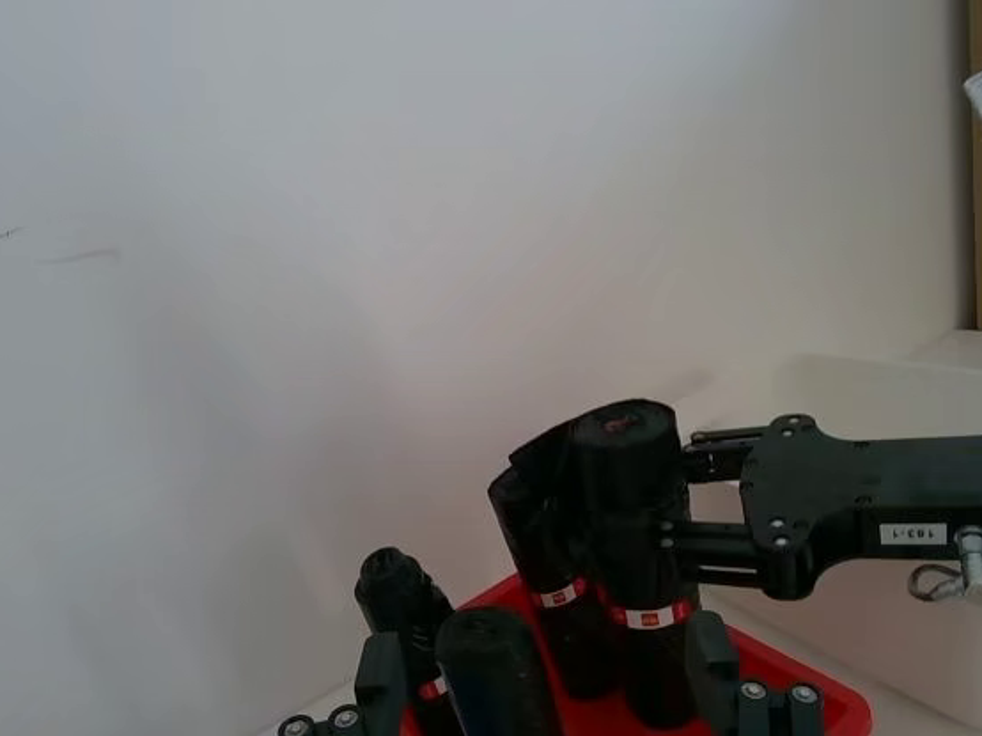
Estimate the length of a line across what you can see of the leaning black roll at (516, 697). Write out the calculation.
True size ≈ 3.9 cm
Edges: (458, 717), (549, 687)
Size in the image = sqrt((549 - 458)^2 + (717 - 687)^2) = 96 px
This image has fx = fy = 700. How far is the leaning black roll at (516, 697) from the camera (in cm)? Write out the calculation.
Depth = focal length * true size / size in the image = 700 * 3.9 / 96 = 28.4 cm
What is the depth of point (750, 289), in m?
0.669
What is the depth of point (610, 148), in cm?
57.1
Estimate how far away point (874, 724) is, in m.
0.375
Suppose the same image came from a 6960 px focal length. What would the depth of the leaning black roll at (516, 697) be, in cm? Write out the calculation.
Depth = focal length * true size / size in the image = 6960 * 3.9 / 96 = 282.8 cm
